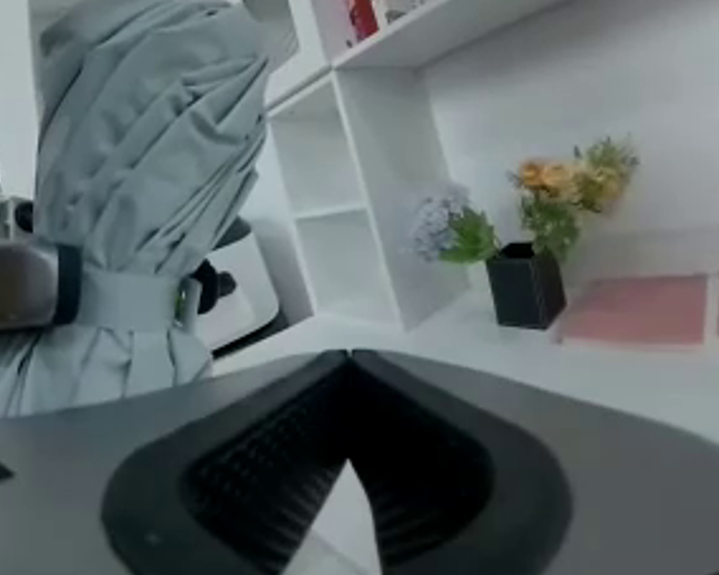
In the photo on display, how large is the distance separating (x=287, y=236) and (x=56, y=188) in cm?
127.6

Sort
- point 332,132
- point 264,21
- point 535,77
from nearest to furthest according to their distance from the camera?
point 535,77
point 264,21
point 332,132

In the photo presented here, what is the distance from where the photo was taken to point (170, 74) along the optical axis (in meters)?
0.106

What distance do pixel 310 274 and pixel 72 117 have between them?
779 mm

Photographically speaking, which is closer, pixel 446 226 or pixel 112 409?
pixel 112 409

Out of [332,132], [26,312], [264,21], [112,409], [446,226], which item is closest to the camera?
[112,409]

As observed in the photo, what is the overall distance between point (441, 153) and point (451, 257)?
31.5 cm

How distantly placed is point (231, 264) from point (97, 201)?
1096mm

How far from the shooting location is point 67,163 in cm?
10.6

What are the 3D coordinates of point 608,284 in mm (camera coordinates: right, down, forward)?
(411, 18, 591)

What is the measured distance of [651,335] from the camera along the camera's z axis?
437 millimetres

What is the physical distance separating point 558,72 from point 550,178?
261 mm

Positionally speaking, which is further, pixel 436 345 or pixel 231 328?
pixel 231 328

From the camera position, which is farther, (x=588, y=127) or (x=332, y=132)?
(x=332, y=132)

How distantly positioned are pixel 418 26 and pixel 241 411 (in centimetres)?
55.3

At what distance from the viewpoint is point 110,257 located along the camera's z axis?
0.119 m

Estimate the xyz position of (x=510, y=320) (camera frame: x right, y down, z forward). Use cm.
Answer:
(23.7, 6.0, 61.0)

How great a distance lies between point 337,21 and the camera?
57.1 cm

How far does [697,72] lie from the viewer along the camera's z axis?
1.252ft

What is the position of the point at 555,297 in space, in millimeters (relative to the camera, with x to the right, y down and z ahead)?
(306, 29, 584)

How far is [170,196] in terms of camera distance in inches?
4.86

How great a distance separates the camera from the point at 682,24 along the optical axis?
360mm

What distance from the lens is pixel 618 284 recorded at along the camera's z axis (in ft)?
1.893
